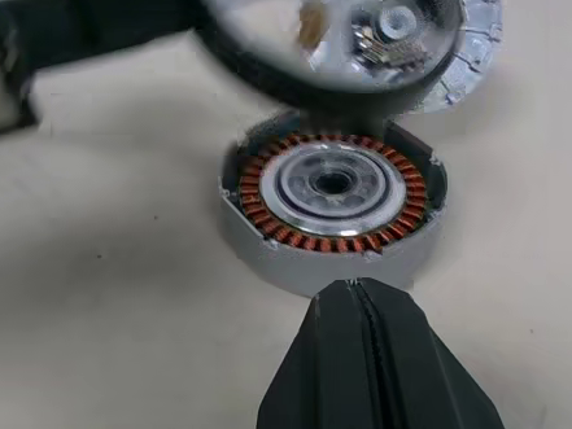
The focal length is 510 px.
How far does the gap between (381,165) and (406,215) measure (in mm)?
30

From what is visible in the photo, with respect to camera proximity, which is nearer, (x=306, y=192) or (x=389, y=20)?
(x=306, y=192)

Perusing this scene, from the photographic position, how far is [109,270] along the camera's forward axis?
8.22 inches

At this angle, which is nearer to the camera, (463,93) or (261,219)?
(261,219)

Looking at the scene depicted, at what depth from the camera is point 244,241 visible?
199mm

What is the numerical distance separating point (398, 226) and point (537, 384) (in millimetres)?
74

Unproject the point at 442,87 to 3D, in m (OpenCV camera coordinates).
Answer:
(0.073, -0.059, 0.239)

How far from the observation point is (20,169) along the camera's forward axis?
0.841ft

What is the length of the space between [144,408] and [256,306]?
5.5 centimetres

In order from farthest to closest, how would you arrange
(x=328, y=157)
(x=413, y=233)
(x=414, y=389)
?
1. (x=328, y=157)
2. (x=413, y=233)
3. (x=414, y=389)

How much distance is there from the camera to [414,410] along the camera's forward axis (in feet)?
0.200

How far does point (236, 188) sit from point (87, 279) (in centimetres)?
7.0

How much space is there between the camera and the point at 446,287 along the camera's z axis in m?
0.205

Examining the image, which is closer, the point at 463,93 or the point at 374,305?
the point at 374,305

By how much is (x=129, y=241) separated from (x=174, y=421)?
3.38 inches

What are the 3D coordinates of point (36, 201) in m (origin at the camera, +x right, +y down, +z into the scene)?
(-0.116, -0.006, 0.239)

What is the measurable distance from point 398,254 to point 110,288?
0.112 m

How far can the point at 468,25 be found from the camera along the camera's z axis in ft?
0.783

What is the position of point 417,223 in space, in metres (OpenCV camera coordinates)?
(0.051, 0.004, 0.200)

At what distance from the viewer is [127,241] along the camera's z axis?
0.725ft

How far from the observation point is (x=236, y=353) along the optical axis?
0.183 m

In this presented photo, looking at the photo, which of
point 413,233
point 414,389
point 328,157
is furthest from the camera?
point 328,157

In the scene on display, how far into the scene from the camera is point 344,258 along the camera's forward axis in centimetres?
17.8
